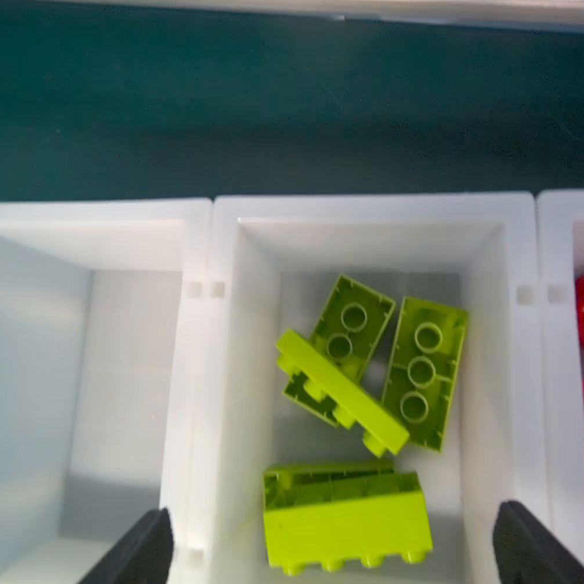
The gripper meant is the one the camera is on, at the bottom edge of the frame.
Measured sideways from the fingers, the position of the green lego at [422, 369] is 5 cm right.
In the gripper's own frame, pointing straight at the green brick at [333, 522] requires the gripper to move down.
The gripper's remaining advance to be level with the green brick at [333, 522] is 4 cm.
